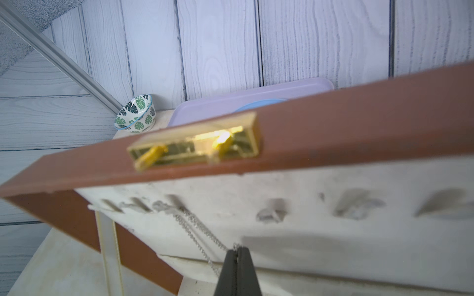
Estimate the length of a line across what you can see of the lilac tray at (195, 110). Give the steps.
Physical size ≈ 37.1 cm
Edges: (172, 115), (328, 80)
Apparent size = √((328 - 172)² + (115 - 80)²) = 160 px
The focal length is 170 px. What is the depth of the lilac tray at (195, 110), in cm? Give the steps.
Depth = focal length × physical size / apparent size = 170 × 37.1 / 160 = 39.4 cm
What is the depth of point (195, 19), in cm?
31.8
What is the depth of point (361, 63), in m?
0.28
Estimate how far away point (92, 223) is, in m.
0.12
